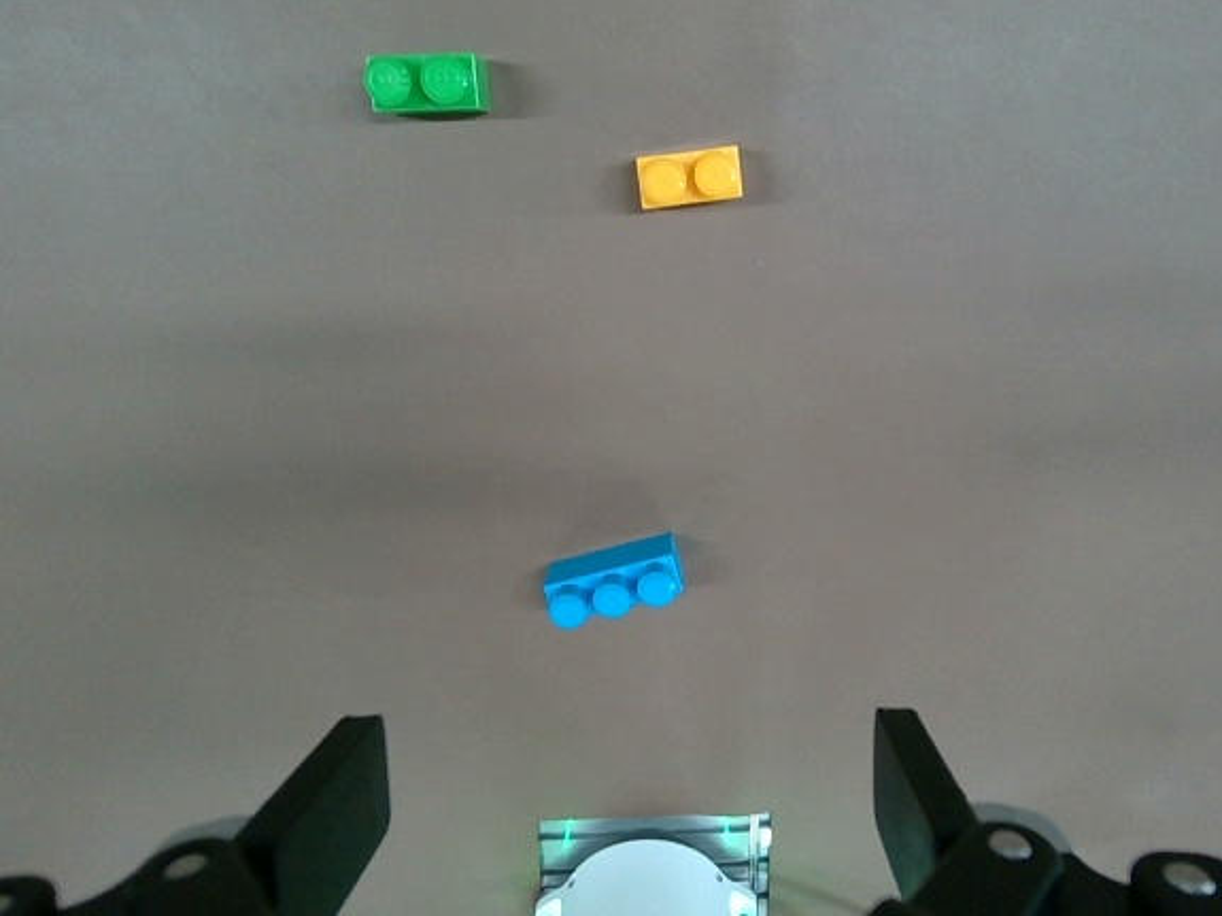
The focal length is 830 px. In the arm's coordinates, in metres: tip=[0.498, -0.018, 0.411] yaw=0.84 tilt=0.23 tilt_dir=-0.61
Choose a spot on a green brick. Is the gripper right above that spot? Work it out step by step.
Green brick: pixel (432, 81)
Where the gripper would land: (654, 318)
Offset right in the picture ~ -0.122 m
Offset up in the picture ~ 0.150 m
Picture right, in the arm's axes = (cos(yaw), sin(yaw)) = (cos(0.84), sin(0.84)) = (0.667, 0.745)
Picture up, in the arm's axes = (-sin(yaw), cos(yaw)) = (-0.745, 0.667)
Move = offset right * picture right + offset up * picture up = -0.122 * (0.667, 0.745) + 0.150 * (-0.745, 0.667) = (-0.193, 0.009) m
New position = tip + move = (0.498, -0.018) + (-0.193, 0.009) = (0.305, -0.009) m
Length of the move = sqrt((-0.193)**2 + 0.009**2) = 0.193 m
Lined up (within 0.02 m)? 0.193 >= 0.02, so no
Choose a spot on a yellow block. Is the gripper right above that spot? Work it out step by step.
Yellow block: pixel (683, 177)
Where the gripper would land: (654, 318)
Offset right in the picture ~ 0.021 m
Offset up in the picture ~ 0.094 m
Picture right, in the arm's axes = (cos(yaw), sin(yaw)) = (cos(0.84), sin(0.84)) = (0.667, 0.745)
Picture up, in the arm's axes = (-sin(yaw), cos(yaw)) = (-0.745, 0.667)
Move = offset right * picture right + offset up * picture up = 0.021 * (0.667, 0.745) + 0.094 * (-0.745, 0.667) = (-0.056, 0.078) m
New position = tip + move = (0.498, -0.018) + (-0.056, 0.078) = (0.442, 0.060) m
Length of the move = sqrt((-0.056)**2 + 0.078**2) = 0.096 m
Lined up (within 0.02 m)? 0.096 >= 0.02, so no
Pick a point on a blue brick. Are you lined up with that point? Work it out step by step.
Blue brick: pixel (606, 581)
Where the gripper would land: (654, 318)
Offset right in the picture ~ -0.037 m
Offset up in the picture ~ -0.177 m
Picture right, in the arm's axes = (cos(yaw), sin(yaw)) = (cos(0.84), sin(0.84)) = (0.667, 0.745)
Picture up, in the arm's axes = (-sin(yaw), cos(yaw)) = (-0.745, 0.667)
Move = offset right * picture right + offset up * picture up = -0.037 * (0.667, 0.745) + (-0.177) * (-0.745, 0.667) = (0.107, -0.146) m
New position = tip + move = (0.498, -0.018) + (0.107, -0.146) = (0.605, -0.164) m
Length of the move = sqrt(0.107**2 + (-0.146)**2) = 0.181 m
Lined up (within 0.02 m)? 0.181 >= 0.02, so no
